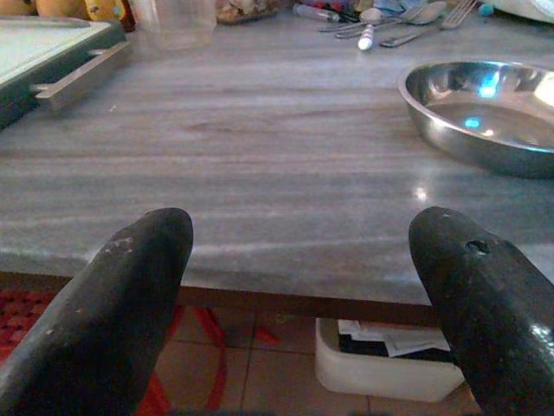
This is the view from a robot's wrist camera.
What's the camera's distance to the spot at (367, 272), in inches? Digits only.
Answer: 5.6
What's the camera's distance to the spot at (242, 81), in inches? Digits only.
Answer: 12.0
What's the camera's distance to the spot at (77, 171), in inches? Digits only.
Answer: 7.9
What's the camera's distance to the spot at (99, 265), in inches? Digits only.
Answer: 2.7
